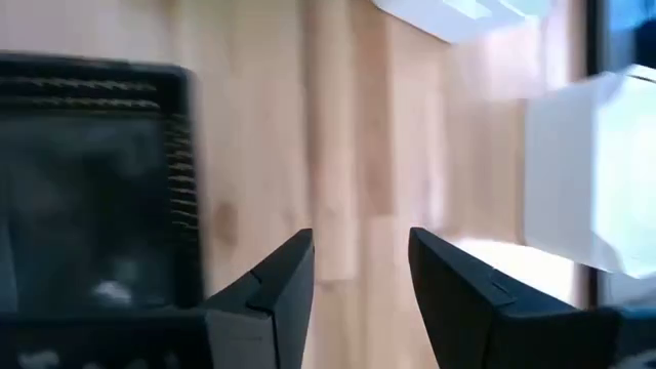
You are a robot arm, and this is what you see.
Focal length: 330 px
What depth does the camera see the surface at [350, 284] at?
(A) 17 inches
(B) 12 inches

B

What depth does the camera see the surface at [6, 87] at?
(A) 7 inches
(B) 13 inches
(C) 23 inches

A

What depth does the camera see the surface at [466, 159] at?
(A) 23 inches
(B) 40 inches
(C) 14 inches
(D) 66 inches

C

